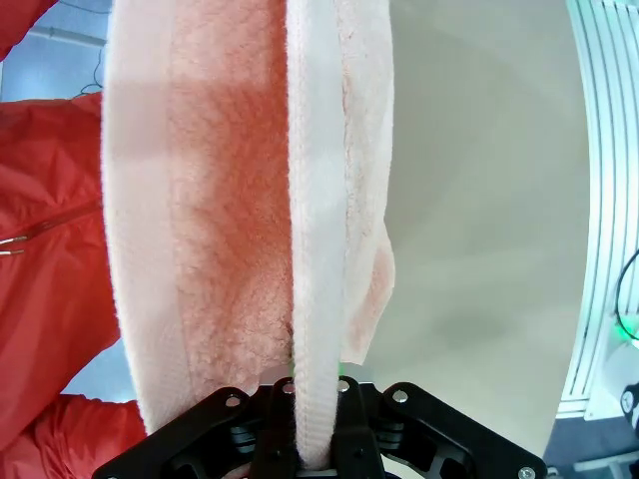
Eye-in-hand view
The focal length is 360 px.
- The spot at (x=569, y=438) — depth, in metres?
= 1.421
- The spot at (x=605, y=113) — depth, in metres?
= 0.454
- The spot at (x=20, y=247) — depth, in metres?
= 0.302
